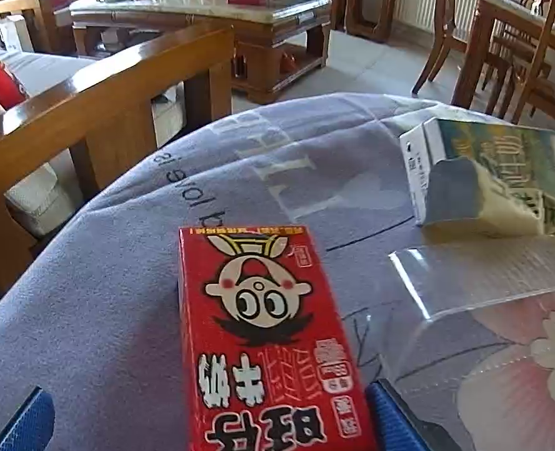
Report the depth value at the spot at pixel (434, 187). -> 163 mm.
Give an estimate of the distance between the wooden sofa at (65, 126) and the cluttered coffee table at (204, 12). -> 1214 mm.
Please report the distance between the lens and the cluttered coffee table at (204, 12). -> 1563 mm.
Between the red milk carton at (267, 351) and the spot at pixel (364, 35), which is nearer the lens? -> The red milk carton at (267, 351).
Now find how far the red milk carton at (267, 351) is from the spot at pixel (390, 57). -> 2891 mm.
